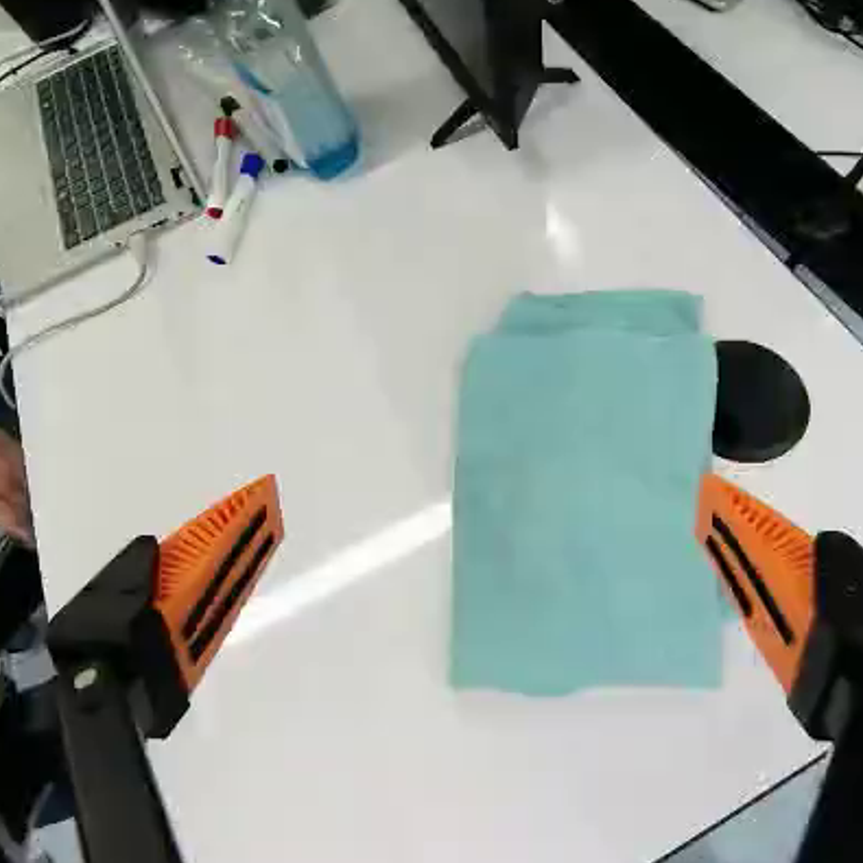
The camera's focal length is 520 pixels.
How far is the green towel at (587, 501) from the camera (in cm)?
34.3
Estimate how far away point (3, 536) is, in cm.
55.4
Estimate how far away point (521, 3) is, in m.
0.336
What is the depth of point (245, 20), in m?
0.377
